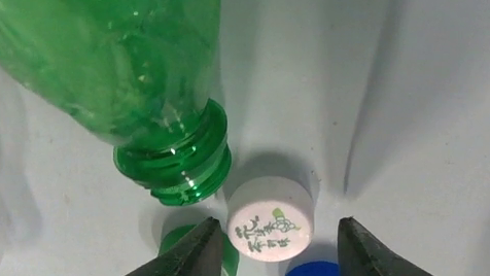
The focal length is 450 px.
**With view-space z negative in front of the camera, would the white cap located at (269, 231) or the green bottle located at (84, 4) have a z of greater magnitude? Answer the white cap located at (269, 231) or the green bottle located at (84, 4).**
the white cap

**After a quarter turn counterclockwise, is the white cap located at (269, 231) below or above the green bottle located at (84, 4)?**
above

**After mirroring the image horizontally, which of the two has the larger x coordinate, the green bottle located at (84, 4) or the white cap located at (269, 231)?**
the green bottle

